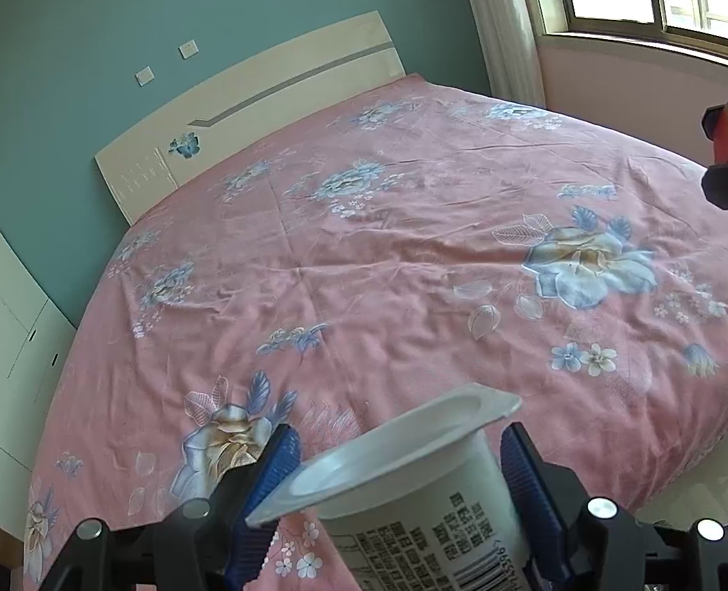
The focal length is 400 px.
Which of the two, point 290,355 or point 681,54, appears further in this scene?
point 681,54

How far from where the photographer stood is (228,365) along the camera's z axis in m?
0.66

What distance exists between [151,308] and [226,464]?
2.241 ft

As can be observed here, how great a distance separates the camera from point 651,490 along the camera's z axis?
1.113 feet

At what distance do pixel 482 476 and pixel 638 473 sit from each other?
1.340ft

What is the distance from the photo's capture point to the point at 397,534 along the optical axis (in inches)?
2.64

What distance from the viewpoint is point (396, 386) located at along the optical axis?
1.630ft

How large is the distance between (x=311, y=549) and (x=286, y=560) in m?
0.04

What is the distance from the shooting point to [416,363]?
1.691 feet

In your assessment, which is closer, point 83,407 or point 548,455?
point 548,455

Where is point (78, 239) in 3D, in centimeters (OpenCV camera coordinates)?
(-182.6, -40.1, 200.4)

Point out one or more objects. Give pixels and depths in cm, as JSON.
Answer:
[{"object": "pink flowered sheet", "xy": [399, 266], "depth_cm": 69.5}, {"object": "white yogurt cup", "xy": [431, 536], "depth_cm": 6.6}]

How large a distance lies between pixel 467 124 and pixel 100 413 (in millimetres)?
1297

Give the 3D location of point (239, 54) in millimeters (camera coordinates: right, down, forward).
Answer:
(-712, -1337, 1802)

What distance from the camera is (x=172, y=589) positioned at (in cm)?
4.8

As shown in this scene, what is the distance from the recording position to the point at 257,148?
189.9 centimetres

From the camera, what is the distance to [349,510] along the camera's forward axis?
0.07 m
